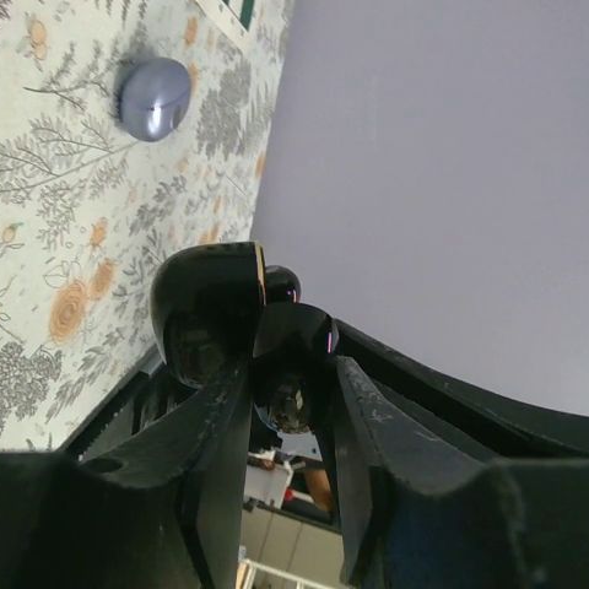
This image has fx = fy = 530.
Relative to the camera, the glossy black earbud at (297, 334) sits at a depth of 124 mm.
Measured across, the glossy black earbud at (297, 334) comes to 19 mm.
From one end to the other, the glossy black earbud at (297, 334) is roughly 34 mm.
